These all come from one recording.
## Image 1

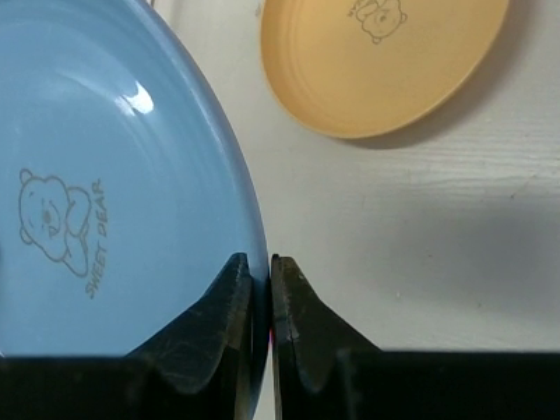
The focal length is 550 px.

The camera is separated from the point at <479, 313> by 33.6 centimetres.
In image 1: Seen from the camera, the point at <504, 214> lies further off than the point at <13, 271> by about 12.1 centimetres.
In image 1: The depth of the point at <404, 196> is 37.5 centimetres.
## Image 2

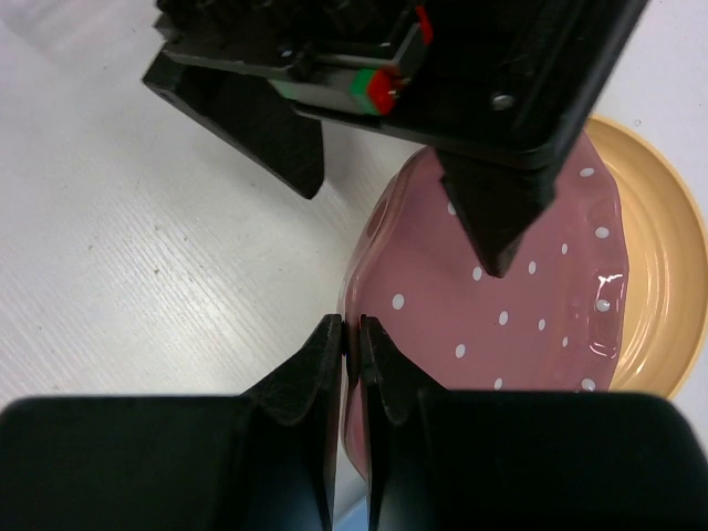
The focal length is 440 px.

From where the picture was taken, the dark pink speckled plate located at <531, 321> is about 22.0 centimetres away.
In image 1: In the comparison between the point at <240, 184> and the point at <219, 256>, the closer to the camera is the point at <240, 184>.
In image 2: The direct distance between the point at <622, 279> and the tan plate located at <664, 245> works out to 4.7 centimetres.
